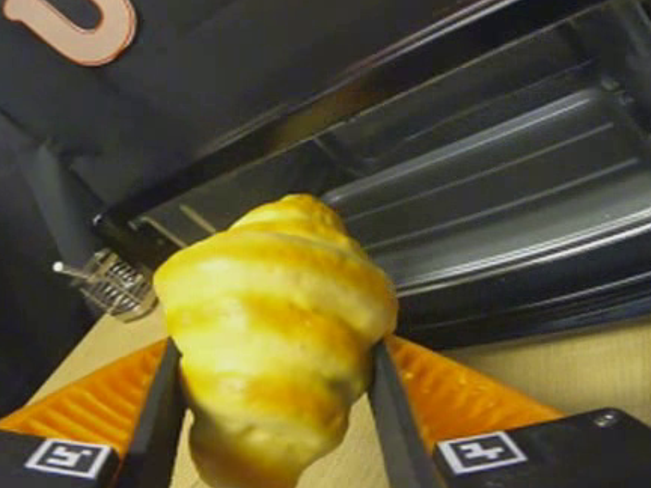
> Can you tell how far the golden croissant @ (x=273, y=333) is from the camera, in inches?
4.7 inches
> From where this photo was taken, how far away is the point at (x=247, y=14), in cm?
69.4 centimeters
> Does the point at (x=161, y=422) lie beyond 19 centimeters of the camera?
no
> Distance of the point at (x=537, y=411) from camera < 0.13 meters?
yes
